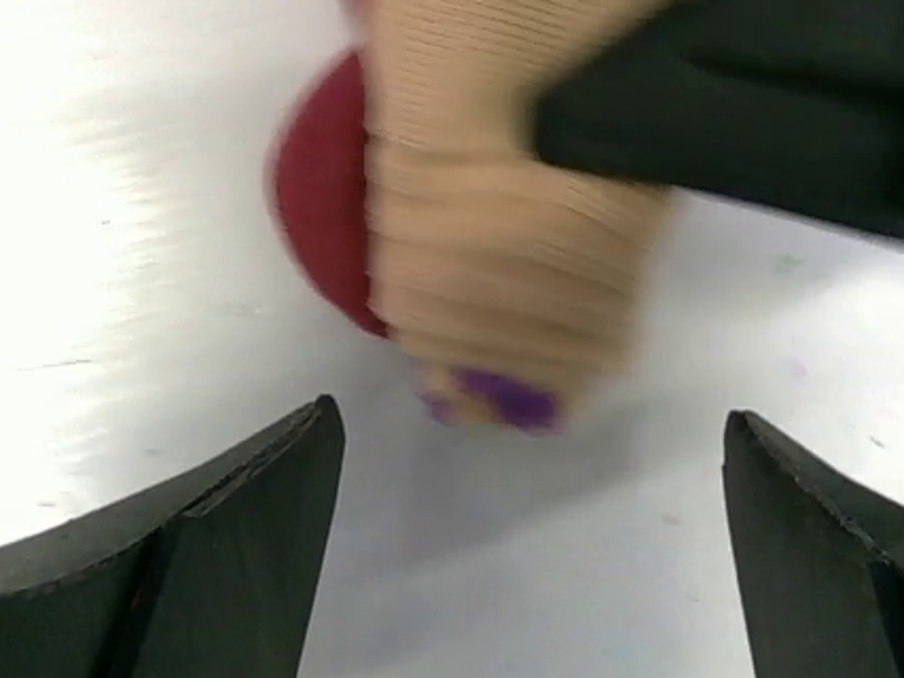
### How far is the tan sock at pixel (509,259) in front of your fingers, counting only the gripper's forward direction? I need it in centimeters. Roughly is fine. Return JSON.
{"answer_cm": 3}

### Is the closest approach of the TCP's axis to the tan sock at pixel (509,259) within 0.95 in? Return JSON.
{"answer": true}

